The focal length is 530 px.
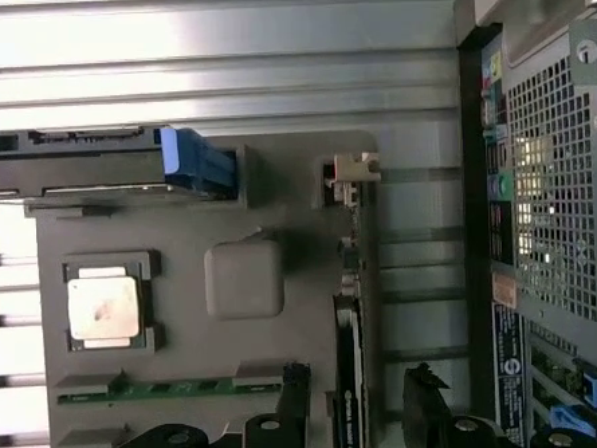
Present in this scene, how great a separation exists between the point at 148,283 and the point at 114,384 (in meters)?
0.064

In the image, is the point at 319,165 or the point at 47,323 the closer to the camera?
the point at 319,165

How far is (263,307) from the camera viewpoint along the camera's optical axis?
0.668 feet

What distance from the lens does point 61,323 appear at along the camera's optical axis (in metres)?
0.346

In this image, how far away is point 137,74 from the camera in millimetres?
350

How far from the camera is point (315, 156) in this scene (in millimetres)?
340

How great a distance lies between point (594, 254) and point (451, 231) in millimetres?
144

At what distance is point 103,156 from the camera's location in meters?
0.194

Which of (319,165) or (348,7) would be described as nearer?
(319,165)

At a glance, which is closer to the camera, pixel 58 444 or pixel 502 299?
pixel 502 299

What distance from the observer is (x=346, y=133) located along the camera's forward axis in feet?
1.115

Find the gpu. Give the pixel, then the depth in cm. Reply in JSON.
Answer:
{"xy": [349, 336], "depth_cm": 26.7}

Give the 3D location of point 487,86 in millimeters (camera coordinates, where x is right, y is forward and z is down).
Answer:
(115, 312, -83)

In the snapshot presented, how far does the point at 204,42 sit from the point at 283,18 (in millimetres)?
54

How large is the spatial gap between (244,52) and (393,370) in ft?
0.759

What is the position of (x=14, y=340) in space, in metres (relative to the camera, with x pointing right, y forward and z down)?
(-0.187, 0.359, 0.076)

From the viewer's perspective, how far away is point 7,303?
0.359 meters

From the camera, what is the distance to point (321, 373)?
34.6 centimetres
